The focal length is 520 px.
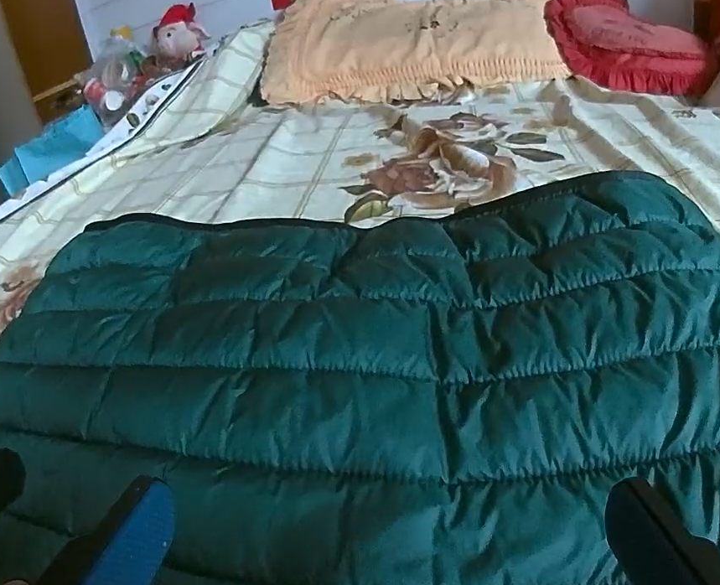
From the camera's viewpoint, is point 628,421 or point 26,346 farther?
point 26,346

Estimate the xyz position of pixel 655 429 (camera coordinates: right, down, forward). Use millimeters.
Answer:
(104, 47, 156)

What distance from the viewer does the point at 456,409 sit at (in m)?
0.173

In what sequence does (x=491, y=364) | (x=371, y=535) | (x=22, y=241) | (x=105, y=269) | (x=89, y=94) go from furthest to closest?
1. (x=89, y=94)
2. (x=22, y=241)
3. (x=105, y=269)
4. (x=491, y=364)
5. (x=371, y=535)

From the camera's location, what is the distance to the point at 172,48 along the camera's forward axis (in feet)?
4.081

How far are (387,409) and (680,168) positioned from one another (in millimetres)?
483

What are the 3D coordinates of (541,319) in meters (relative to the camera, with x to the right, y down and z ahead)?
(0.073, 0.010, 0.201)

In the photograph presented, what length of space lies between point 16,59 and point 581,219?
197.4 cm

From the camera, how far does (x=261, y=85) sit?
1087mm

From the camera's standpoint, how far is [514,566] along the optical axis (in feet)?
0.441

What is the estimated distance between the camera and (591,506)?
0.465ft

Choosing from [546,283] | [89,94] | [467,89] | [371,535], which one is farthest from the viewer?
[89,94]

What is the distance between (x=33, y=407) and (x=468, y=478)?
0.208 m

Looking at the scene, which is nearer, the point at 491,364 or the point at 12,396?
the point at 491,364

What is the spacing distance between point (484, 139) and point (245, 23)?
1.002 m

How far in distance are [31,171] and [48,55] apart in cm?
73.4

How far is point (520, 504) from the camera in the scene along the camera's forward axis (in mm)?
147

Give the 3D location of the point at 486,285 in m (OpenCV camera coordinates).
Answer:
(0.056, -0.004, 0.226)

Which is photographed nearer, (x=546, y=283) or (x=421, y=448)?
(x=421, y=448)

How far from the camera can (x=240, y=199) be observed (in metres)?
0.577

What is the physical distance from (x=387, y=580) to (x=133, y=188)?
2.316 feet

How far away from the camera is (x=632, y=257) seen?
0.707 ft

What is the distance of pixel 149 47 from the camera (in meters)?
1.300
